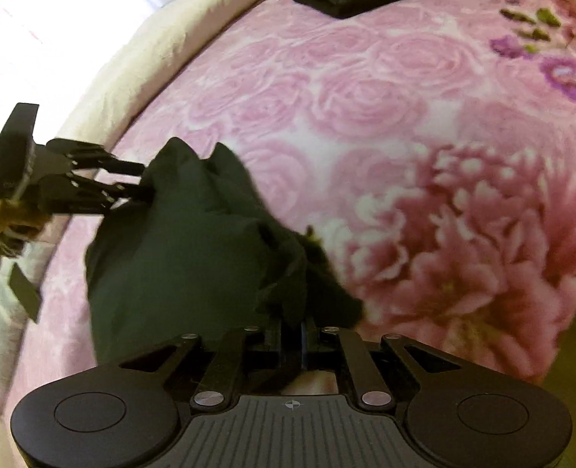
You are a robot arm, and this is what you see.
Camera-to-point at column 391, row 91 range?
0.255 m.
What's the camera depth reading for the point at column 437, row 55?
0.248 m.
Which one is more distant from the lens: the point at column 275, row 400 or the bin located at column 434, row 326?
The camera can't see the bin from here.
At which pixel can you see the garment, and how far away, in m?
column 178, row 259, 0.222 m
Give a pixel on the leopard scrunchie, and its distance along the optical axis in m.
I can't see the leopard scrunchie here.
